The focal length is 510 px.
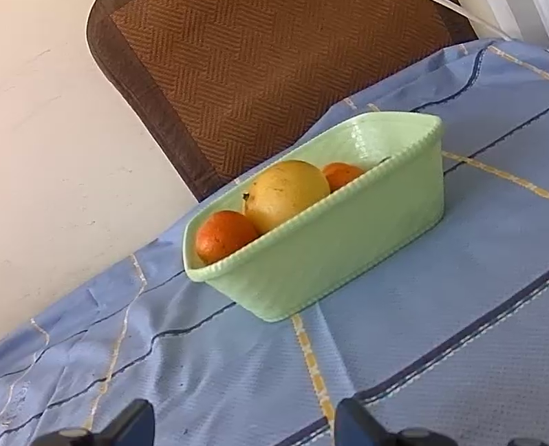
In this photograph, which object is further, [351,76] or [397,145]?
[351,76]

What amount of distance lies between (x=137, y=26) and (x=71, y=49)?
8.9 cm

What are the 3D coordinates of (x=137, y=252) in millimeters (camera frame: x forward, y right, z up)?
(598, -163, -33)

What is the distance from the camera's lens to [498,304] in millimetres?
208

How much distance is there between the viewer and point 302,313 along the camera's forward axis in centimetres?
28.9

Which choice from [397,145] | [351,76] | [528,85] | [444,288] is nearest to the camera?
[444,288]

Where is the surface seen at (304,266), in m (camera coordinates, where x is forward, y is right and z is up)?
(0.278, 0.016, -0.023)

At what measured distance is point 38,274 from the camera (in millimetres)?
606

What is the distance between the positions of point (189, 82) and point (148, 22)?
82mm

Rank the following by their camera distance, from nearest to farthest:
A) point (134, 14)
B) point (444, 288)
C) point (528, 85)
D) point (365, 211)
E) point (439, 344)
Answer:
point (439, 344) → point (444, 288) → point (365, 211) → point (528, 85) → point (134, 14)

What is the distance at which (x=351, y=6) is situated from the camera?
0.542 m

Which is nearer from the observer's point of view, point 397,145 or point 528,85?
point 397,145

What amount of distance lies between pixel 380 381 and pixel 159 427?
12.8cm

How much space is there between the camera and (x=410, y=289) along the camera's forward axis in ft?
0.834

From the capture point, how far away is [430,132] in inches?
10.56

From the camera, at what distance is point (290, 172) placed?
0.334 meters

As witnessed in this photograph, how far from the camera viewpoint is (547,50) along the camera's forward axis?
42.8 centimetres

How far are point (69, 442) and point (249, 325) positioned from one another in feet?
0.751

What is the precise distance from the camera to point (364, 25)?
55.0 cm

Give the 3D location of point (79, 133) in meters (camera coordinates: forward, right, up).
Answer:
(0.564, -0.224, 0.109)

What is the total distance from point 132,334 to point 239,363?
0.168m

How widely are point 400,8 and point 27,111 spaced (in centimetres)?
44.7

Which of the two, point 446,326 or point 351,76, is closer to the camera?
point 446,326
